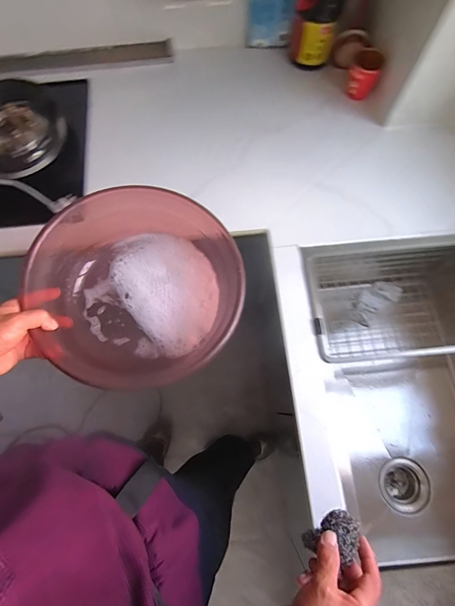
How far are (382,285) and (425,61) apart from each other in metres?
0.455

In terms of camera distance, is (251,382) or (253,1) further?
(251,382)

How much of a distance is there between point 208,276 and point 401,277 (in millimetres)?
511

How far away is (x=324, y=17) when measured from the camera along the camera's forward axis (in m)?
0.786

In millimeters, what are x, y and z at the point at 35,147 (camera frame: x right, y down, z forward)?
(-437, -353, 755)

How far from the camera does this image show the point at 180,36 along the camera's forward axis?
87.0cm

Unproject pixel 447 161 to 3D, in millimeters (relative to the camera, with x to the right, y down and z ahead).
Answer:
(552, -357, 858)

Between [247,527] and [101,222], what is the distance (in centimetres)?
127.2

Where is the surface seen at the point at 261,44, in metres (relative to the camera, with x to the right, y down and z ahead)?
(0.088, -0.678, 0.881)

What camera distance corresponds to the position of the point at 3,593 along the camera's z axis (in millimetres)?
205

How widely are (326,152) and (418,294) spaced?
15.83 inches

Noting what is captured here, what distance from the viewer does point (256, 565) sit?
3.946ft

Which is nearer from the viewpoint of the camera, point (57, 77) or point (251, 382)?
point (57, 77)

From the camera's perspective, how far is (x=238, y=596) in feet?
3.787

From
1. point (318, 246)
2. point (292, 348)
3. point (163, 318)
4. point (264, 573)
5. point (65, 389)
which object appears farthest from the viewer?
point (65, 389)

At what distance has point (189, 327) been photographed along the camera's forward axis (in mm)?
571

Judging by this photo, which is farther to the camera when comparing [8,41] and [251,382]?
[251,382]

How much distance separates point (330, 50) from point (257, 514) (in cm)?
153.2

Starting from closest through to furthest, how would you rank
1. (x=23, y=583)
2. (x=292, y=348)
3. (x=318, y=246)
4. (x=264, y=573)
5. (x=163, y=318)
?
(x=23, y=583), (x=163, y=318), (x=292, y=348), (x=318, y=246), (x=264, y=573)

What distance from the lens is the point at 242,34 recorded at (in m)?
0.870

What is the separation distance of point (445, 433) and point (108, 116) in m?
1.418

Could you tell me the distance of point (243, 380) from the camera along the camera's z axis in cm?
140.1

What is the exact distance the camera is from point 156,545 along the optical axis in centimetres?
38.7
